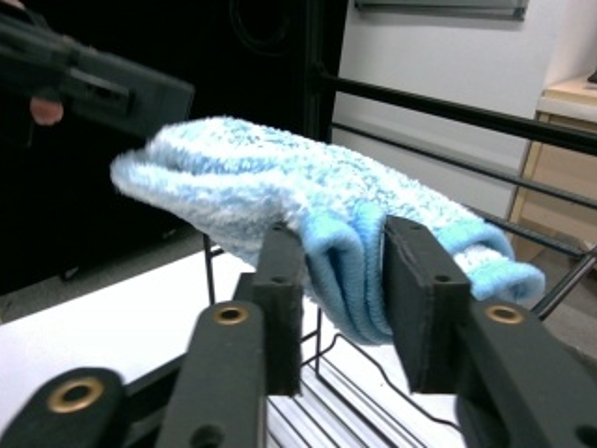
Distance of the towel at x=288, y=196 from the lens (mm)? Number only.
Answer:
105
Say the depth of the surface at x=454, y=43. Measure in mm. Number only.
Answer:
1278
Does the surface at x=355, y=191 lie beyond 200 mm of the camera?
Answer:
no
